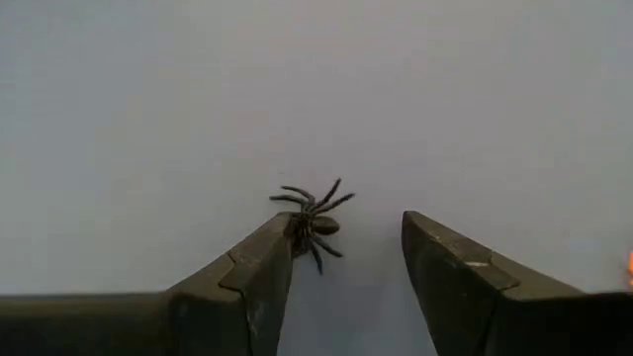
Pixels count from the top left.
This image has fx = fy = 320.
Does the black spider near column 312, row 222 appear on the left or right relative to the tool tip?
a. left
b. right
a. left
